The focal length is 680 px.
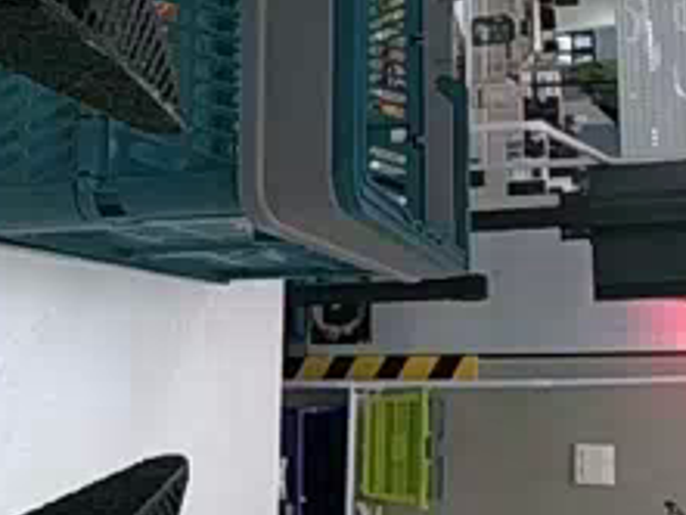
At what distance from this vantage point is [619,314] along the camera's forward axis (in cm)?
212.6

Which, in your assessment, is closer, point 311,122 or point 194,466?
point 311,122

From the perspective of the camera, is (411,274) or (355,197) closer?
(355,197)

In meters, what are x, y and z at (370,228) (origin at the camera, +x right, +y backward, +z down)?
(0.016, -0.359, -0.015)

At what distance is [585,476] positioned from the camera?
6.679 feet

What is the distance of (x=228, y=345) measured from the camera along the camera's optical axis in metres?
0.672

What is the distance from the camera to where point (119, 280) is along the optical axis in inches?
20.95

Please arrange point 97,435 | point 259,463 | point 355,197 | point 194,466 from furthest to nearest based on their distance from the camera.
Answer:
point 259,463
point 194,466
point 97,435
point 355,197

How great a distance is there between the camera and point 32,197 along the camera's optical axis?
37.2 centimetres

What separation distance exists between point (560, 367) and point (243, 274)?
5.804ft

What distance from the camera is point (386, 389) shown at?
6.714 ft

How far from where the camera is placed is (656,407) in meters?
2.002

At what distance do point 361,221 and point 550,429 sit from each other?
1.982 m

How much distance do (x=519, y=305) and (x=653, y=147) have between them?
80.7 centimetres

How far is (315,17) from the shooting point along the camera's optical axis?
1.060 ft

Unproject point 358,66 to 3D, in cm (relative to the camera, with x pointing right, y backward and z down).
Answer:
(0.9, -32.1, -8.9)

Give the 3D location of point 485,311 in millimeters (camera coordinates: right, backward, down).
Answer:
(497, -2285, 188)

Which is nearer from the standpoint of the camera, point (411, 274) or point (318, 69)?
point (318, 69)

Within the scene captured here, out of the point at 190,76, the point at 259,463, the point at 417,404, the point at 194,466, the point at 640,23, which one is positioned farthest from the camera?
the point at 417,404

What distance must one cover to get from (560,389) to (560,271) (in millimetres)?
401

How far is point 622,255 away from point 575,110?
7040 millimetres

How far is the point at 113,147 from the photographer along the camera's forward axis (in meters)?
0.365

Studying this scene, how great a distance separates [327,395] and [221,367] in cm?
165.7
